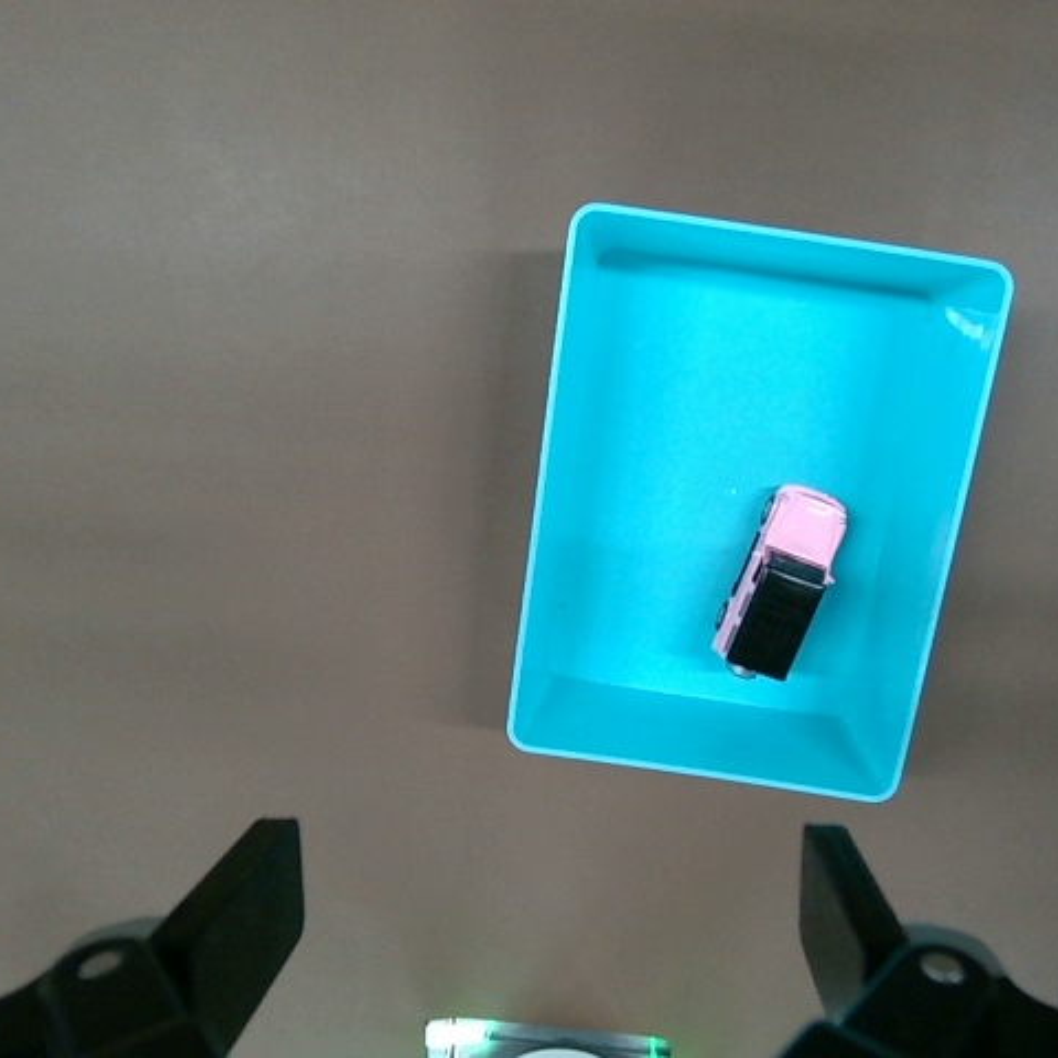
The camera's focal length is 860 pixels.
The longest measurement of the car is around 5.1 inches.
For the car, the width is 2.2 inches.
